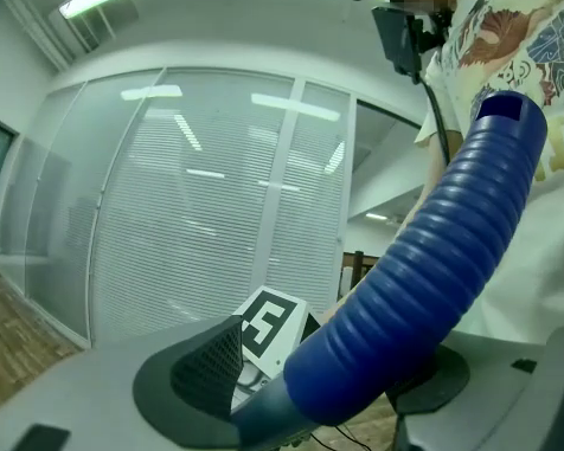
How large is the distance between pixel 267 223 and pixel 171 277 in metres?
0.680

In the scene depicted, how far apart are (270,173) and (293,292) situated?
2.490 feet

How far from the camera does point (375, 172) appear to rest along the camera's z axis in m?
3.452

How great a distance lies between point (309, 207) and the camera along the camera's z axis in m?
1.114

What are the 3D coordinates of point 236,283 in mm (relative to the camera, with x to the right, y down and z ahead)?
(-272, 339, 1019)

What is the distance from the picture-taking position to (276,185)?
3.637ft

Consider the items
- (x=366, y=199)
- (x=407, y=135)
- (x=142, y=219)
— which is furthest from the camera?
(x=366, y=199)

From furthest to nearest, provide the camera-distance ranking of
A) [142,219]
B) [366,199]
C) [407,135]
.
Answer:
[366,199] > [407,135] > [142,219]

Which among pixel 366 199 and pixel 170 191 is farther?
pixel 366 199

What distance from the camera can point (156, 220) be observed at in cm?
104.0

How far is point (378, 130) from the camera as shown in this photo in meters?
2.990

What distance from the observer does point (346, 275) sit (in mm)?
4676

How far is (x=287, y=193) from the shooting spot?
43.99 inches

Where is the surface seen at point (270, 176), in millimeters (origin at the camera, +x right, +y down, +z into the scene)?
(-74, -308, 1115)

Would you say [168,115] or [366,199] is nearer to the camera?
[168,115]

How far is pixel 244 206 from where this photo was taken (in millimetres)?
1084

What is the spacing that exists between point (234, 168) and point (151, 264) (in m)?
0.799

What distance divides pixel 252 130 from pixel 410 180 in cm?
244.4

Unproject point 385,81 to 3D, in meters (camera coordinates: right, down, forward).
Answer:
(0.980, -1.464, 1.305)

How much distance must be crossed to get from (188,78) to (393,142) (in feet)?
11.003

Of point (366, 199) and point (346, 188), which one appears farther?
point (366, 199)

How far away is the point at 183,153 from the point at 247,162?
1.485ft

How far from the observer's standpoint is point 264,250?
3.441 ft
